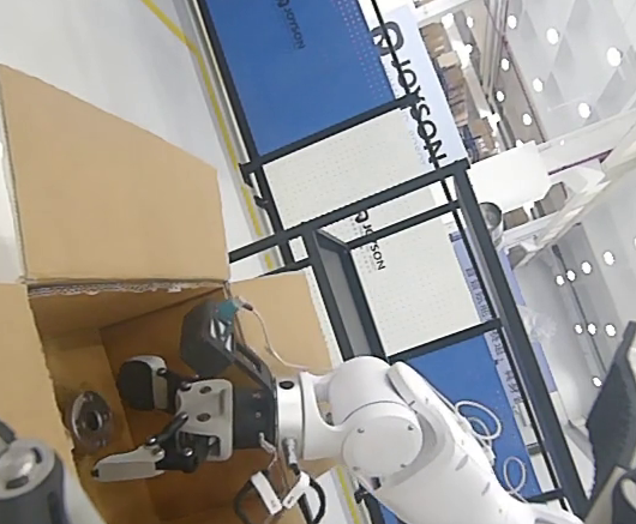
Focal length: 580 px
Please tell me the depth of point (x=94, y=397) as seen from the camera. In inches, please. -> 21.5 inches
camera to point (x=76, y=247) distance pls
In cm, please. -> 34.9 centimeters
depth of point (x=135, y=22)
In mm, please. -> 2783 millimeters
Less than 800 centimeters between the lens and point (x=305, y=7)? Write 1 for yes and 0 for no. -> 1
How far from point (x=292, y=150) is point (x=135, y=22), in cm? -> 107.1 centimeters
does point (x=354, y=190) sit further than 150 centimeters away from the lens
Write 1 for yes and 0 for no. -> 1
